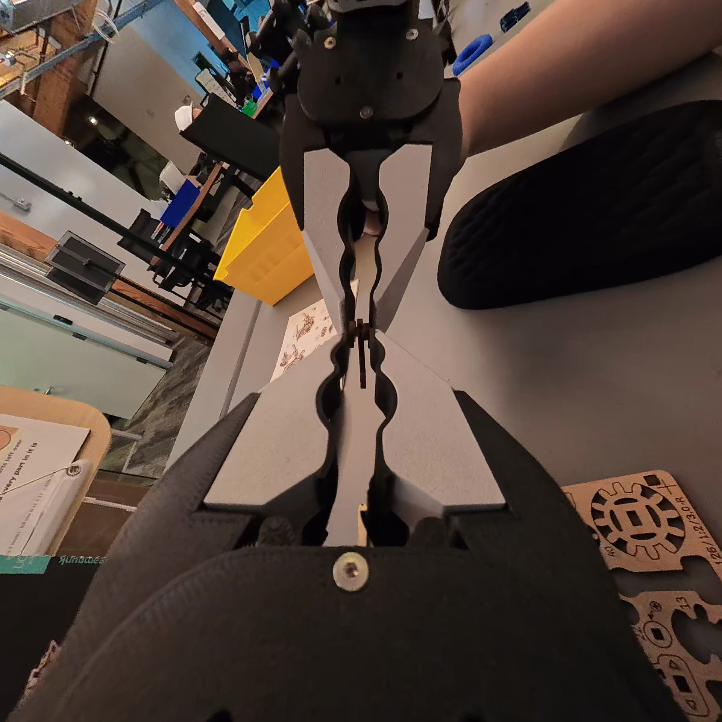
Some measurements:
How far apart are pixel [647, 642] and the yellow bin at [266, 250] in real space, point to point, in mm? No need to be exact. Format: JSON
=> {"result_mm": 486}
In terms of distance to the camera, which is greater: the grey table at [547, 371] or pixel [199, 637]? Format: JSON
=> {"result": "grey table at [547, 371]"}
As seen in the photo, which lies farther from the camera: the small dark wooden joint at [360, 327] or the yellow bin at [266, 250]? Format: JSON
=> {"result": "yellow bin"}
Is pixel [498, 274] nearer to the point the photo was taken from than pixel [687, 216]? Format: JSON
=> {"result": false}
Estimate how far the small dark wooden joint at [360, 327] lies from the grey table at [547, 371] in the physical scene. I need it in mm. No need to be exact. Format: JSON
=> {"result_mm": 125}
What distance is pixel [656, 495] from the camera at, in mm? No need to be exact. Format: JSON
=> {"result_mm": 133}
